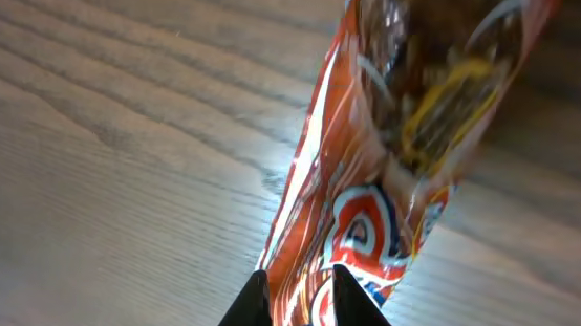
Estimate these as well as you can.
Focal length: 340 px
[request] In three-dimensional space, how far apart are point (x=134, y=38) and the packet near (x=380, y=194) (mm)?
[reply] roughly 104 mm
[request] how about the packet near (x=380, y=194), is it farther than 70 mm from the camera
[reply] yes
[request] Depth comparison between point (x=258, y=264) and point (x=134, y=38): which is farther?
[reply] point (x=258, y=264)
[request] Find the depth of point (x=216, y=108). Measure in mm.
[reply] roughly 125 mm
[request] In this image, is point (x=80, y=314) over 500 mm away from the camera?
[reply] no
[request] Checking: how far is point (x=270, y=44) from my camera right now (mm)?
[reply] roughly 109 mm
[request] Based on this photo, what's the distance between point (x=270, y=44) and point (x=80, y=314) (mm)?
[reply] roughly 223 mm
